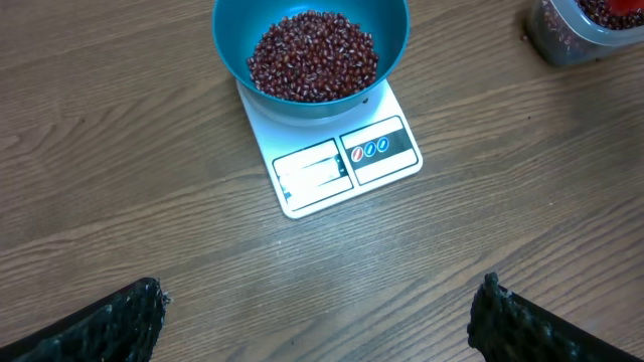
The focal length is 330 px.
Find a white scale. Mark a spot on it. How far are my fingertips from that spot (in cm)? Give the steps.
Where the fingertips would meet: at (320, 297), depth ~ 9.5 cm
White scale: at (338, 157), depth ~ 33.0 cm
Forward = object depth - fingertip depth = 33.0 - 9.5 = 23.5 cm
Right of the fingertips ~ 1.6 cm
Down from the fingertips ~ -5.8 cm
Straight-line distance = sqrt(forward**2 + right**2 + down**2) = sqrt(23.5**2 + 1.6**2 + (-5.8)**2) = 24.3 cm
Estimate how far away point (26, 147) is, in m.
0.35
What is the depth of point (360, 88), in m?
0.31
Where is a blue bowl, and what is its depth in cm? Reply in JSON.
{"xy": [245, 18], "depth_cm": 31.2}
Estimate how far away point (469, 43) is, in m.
0.39
